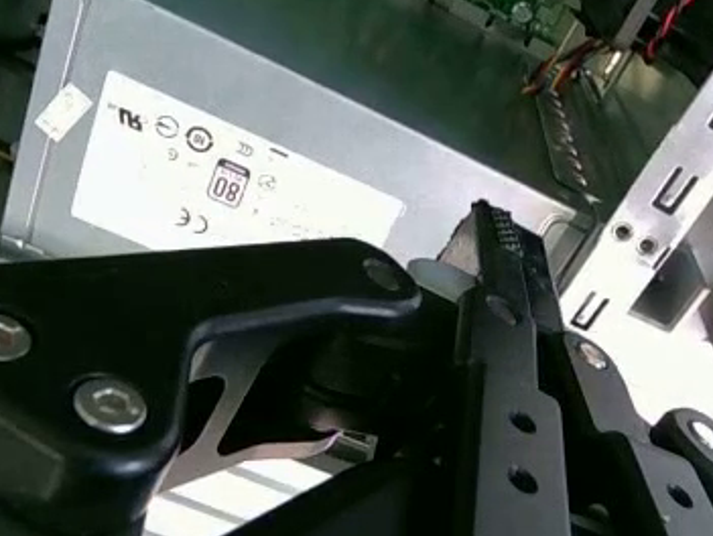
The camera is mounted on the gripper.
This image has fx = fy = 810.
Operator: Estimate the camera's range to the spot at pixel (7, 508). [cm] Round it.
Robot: 7
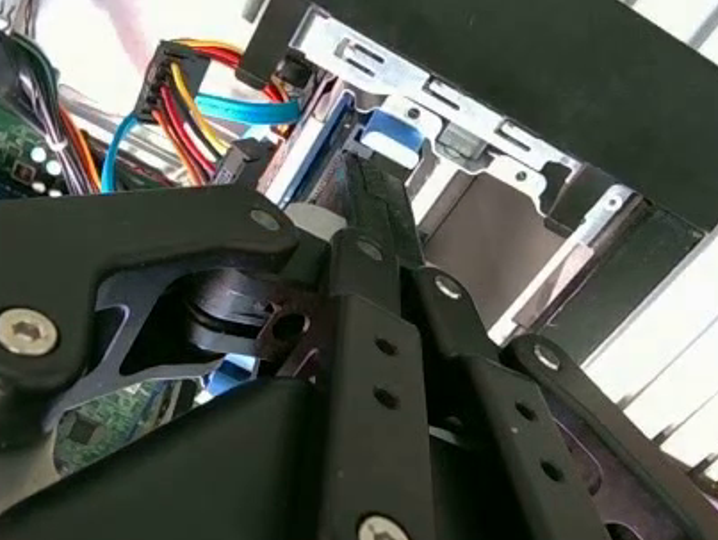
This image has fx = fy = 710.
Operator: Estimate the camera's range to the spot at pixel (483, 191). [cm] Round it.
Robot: 34
